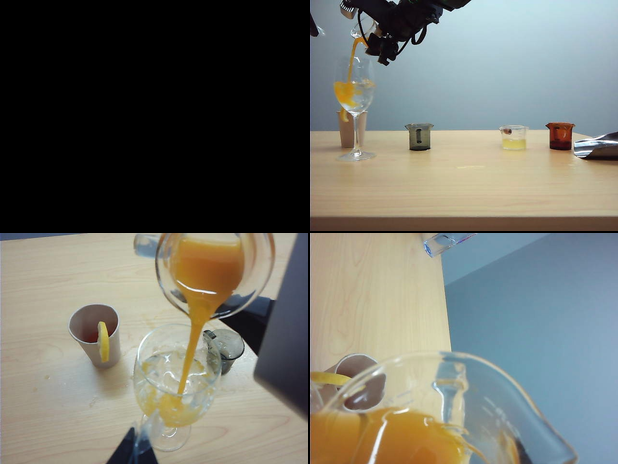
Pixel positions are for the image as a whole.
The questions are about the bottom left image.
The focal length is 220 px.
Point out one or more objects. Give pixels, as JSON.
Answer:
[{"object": "cup", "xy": [214, 274]}, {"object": "stream", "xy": [192, 348]}, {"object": "goblet", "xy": [176, 378]}]

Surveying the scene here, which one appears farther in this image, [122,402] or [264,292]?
[264,292]

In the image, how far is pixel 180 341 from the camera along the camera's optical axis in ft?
0.633

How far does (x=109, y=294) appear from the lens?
0.478 meters

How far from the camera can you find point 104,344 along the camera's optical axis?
0.270 meters

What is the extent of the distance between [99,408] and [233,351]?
226 mm

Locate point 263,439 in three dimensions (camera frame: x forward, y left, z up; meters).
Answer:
(0.323, -0.154, -0.133)

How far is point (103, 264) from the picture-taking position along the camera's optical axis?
532 millimetres

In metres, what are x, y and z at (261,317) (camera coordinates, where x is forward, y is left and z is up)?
(0.132, -0.062, 0.019)

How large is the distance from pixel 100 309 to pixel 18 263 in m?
0.340

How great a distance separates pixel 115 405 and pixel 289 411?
27.4 cm

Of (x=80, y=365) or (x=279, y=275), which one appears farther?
(x=279, y=275)

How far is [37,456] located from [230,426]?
10.99 inches

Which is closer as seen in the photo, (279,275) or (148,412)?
(148,412)

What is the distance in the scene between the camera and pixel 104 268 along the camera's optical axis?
0.524m

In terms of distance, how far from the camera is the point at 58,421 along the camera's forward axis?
1.082 ft

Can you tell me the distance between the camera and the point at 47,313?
0.443 m

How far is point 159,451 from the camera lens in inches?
12.24
